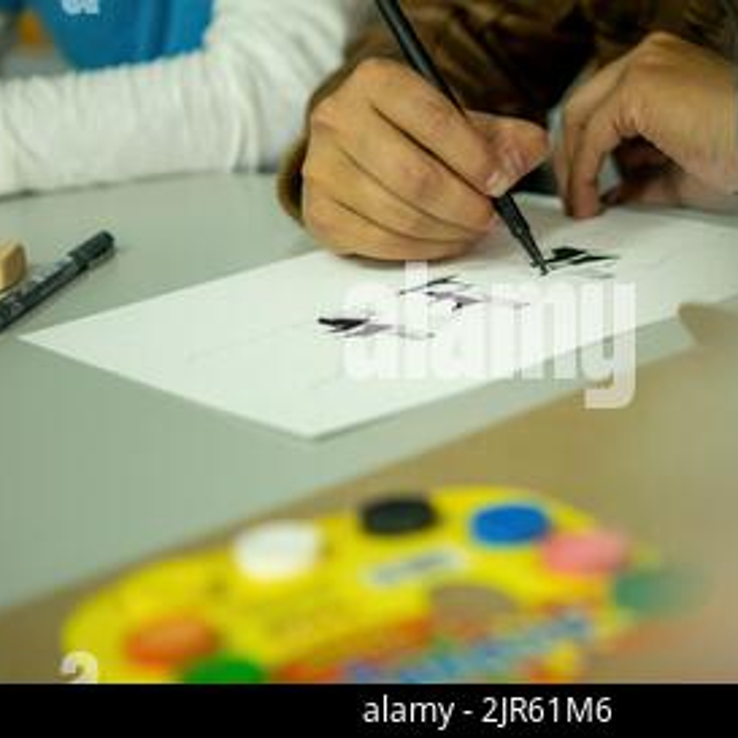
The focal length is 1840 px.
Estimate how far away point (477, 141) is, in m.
0.824
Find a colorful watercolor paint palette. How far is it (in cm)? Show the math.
Position in the image: (382, 596)
Opposite edges: (63, 633), (663, 574)
Size in pixels = √((663 − 63)² + (633 − 574)²) = 603 px
Actual size ≈ 19.2 cm
Distance from the camera = focal length × actual size / size in pixels = 1840 × 19.2 / 603 = 58.6 cm
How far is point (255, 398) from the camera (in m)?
0.700
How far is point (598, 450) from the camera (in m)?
0.651
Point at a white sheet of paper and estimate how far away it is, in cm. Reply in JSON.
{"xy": [312, 358], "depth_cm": 73.0}
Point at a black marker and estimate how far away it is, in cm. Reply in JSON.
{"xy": [44, 285], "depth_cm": 83.2}
